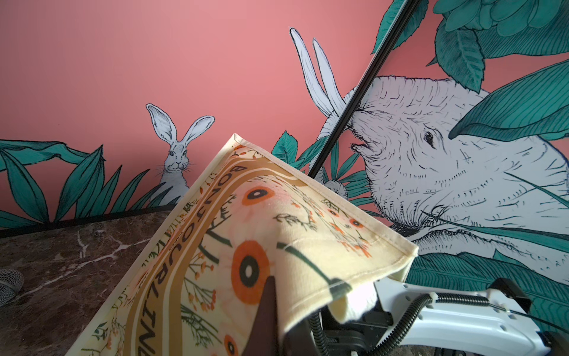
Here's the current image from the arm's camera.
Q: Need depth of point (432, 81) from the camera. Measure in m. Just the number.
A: 0.673
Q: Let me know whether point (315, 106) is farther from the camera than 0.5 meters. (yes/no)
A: Yes.
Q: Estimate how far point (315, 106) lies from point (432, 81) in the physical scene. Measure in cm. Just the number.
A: 39.4
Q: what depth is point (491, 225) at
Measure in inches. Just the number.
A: 23.3
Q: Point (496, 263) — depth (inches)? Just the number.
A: 23.3
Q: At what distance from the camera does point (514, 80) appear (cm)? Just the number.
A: 54.1
